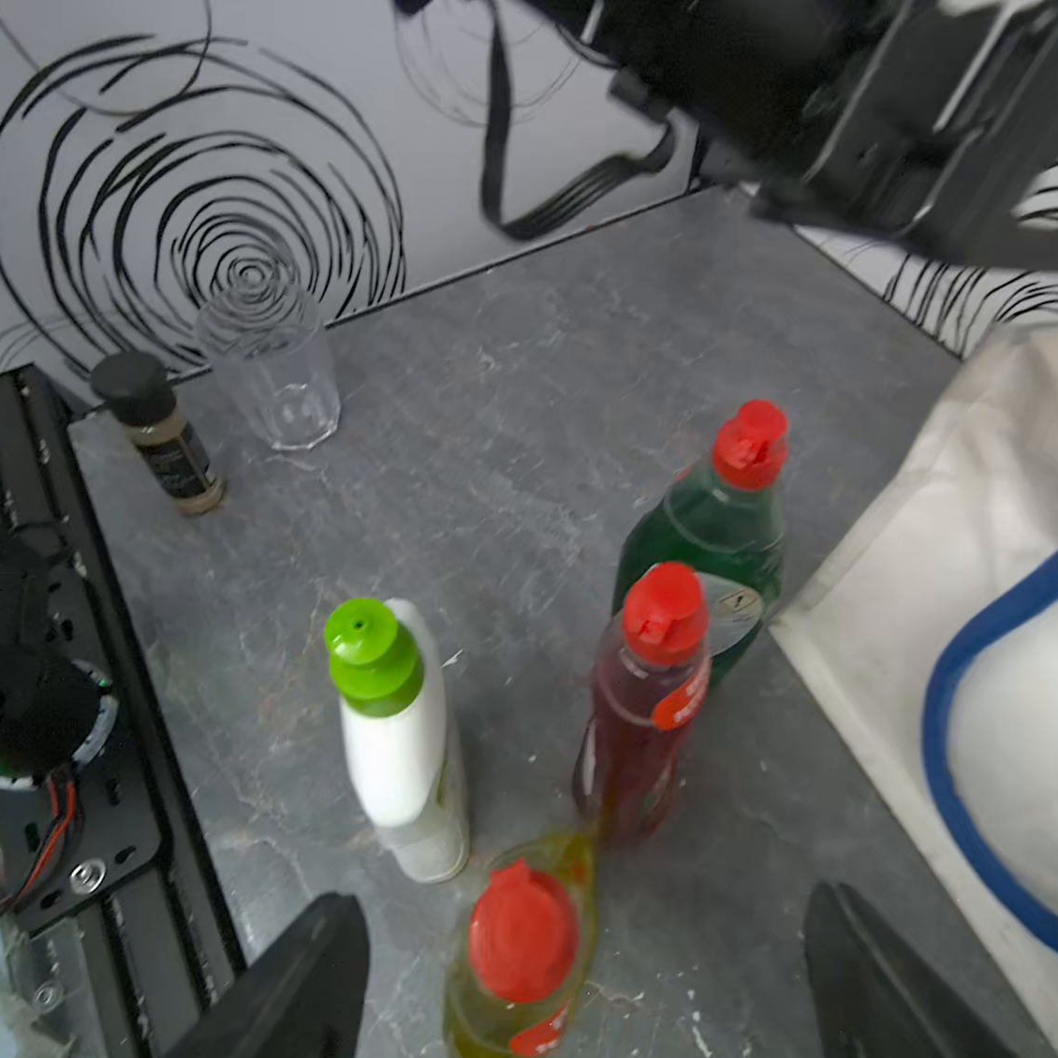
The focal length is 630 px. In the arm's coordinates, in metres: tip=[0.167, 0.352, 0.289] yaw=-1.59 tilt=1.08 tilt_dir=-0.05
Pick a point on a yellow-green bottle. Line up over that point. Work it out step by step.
Yellow-green bottle: at (519, 981)
Going straight down, the gripper lands at: (573, 964)
Offset right in the image ≈ -0.014 m
Offset up in the image ≈ -0.003 m
Image right, in the arm's axes = (cos(yaw), sin(yaw)) = (cos(-1.59), sin(-1.59)) = (-0.019, -1.000)
Image up, in the arm's axes = (-sin(yaw), cos(yaw)) = (1.000, -0.019)
Move = offset right · image right + offset up · image up = -0.014 · (-0.019, -1.000) + (-0.003) · (1.000, -0.019) = (-0.003, 0.014) m
Target = tip + move = (0.167, 0.352) + (-0.003, 0.014) = (0.164, 0.366) m
Distance to move = √((-0.003)² + 0.014²) = 0.014 m
Already lined up (within 0.02 m)? 0.014 < 0.02, so yes
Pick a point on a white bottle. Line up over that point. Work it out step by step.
White bottle: at (402, 741)
Going straight down, the gripper lands at: (573, 964)
Offset right in the image ≈ -0.062 m
Offset up in the image ≈ 0.067 m
Image right, in the arm's axes = (cos(yaw), sin(yaw)) = (cos(-1.59), sin(-1.59)) = (-0.019, -1.000)
Image up, in the arm's axes = (-sin(yaw), cos(yaw)) = (1.000, -0.019)
Move = offset right · image right + offset up · image up = -0.062 · (-0.019, -1.000) + 0.067 · (1.000, -0.019) = (0.068, 0.061) m
Target = tip + move = (0.167, 0.352) + (0.068, 0.061) = (0.235, 0.413) m
Distance to move = √(0.068² + 0.061²) = 0.091 m
Already lined up (within 0.02 m)? 0.091 ≥ 0.02, so no
